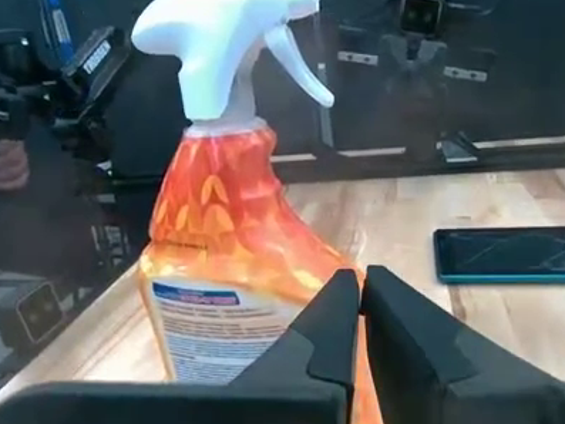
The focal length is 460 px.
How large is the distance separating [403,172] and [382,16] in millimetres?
272

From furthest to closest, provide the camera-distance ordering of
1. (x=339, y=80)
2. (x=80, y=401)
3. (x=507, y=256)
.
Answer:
(x=339, y=80) > (x=507, y=256) > (x=80, y=401)

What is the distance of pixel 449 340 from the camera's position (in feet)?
0.223

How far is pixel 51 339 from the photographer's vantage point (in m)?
0.434

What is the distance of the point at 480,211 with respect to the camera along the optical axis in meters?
0.571

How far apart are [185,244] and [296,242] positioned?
0.170ft

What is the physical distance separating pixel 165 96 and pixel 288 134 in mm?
223

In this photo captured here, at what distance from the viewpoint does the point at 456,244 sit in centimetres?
48.6

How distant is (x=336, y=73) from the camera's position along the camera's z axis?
0.553 metres

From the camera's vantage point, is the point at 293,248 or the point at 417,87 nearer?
the point at 293,248

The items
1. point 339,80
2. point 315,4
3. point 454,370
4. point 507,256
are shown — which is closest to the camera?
point 454,370

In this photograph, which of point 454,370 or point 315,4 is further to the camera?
point 315,4

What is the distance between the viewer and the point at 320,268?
220mm

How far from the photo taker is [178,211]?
0.714ft

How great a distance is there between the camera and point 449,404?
0.056 m

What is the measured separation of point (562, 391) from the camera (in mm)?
35

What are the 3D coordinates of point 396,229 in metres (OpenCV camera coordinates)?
(0.141, 0.022, 0.559)

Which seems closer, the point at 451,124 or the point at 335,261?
the point at 335,261

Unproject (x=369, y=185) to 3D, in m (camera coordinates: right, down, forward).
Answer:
(0.139, -0.042, 0.724)

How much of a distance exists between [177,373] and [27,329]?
233 mm

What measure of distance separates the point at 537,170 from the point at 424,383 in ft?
2.366

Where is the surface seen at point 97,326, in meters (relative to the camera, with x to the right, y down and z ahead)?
(-0.175, 0.109, 0.450)

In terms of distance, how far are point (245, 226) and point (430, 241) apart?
0.358 meters
